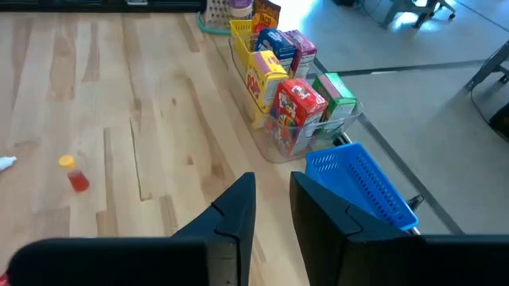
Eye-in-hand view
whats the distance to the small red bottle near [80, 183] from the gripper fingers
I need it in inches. About 13.9 inches straight-line.
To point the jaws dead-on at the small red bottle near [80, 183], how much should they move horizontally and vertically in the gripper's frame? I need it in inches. Go 9.8 inches to the left and 4.9 inches down.
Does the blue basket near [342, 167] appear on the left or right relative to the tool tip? right
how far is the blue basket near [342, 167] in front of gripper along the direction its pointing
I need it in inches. 13.0 inches or so.
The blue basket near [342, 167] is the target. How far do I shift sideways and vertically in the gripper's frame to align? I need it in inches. Aligning the claw with the blue basket near [342, 167] in the gripper's frame takes 5.9 inches to the right and 6.0 inches down.
